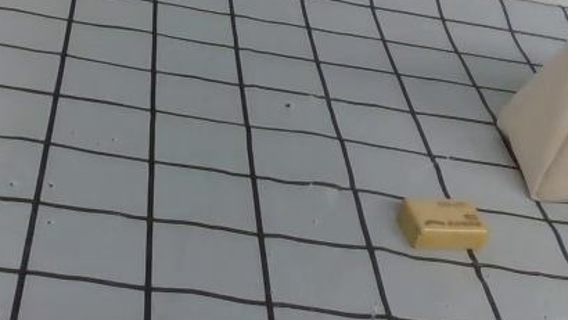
<question>Tell me how long the eraser is, end to end.
(A) 61 mm
(B) 38 mm</question>
<answer>(B)</answer>
